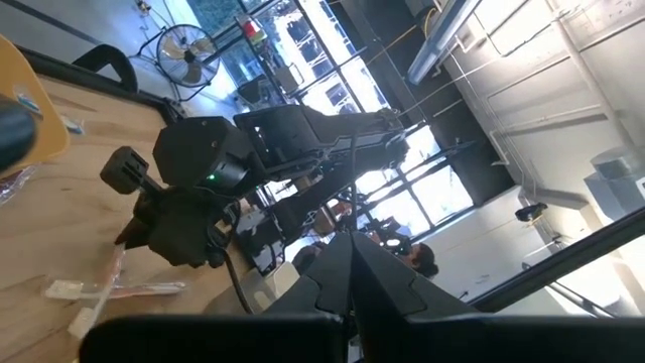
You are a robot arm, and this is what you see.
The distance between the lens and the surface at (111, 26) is 108 in.
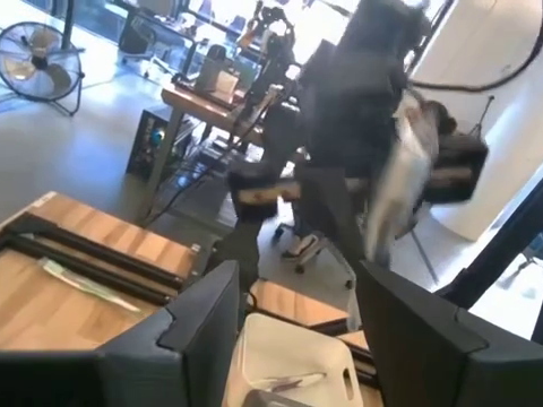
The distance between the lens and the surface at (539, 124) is 150 in.
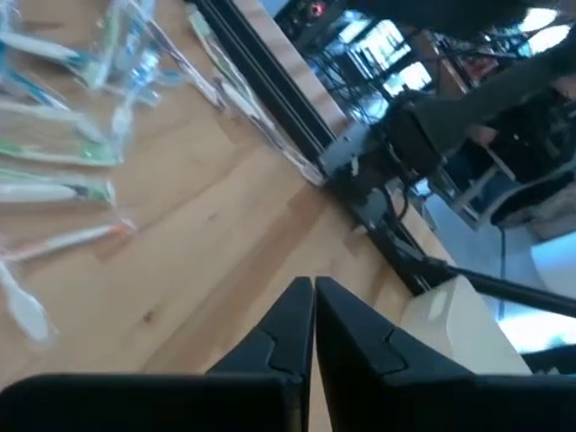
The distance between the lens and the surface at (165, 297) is 12 in.
